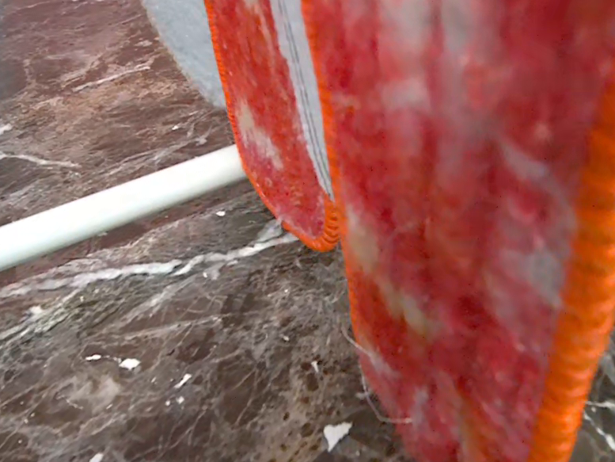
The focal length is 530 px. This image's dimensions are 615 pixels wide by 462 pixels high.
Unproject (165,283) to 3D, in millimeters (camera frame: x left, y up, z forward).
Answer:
(49, -17, 200)

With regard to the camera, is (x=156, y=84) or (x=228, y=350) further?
(x=156, y=84)

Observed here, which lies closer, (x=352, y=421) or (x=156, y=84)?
(x=352, y=421)

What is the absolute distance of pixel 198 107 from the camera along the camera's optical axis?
284 millimetres

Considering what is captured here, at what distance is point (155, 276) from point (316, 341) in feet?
0.222

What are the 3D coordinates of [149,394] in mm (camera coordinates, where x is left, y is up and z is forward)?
(46, -45, 168)

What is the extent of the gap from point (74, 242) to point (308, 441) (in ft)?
0.361

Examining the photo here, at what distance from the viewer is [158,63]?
32.5 centimetres

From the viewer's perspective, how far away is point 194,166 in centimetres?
20.6

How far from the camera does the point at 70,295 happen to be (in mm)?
202

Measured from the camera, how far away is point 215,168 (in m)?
0.208

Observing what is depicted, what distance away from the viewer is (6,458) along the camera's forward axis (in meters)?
0.161

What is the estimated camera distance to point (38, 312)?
199 millimetres

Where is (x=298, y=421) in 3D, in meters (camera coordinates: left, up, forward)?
(0.002, -0.050, 0.152)

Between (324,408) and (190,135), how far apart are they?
0.156m

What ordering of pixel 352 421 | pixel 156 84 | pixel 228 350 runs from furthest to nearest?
pixel 156 84 → pixel 228 350 → pixel 352 421

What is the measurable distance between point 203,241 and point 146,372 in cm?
5.5

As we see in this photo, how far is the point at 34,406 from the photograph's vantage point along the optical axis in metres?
0.172

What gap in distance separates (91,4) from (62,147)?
0.571 feet

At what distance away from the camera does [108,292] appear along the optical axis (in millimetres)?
201

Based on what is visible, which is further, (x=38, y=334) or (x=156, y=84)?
(x=156, y=84)

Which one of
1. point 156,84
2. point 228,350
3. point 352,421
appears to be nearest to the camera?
point 352,421

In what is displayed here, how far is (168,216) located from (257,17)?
0.367ft
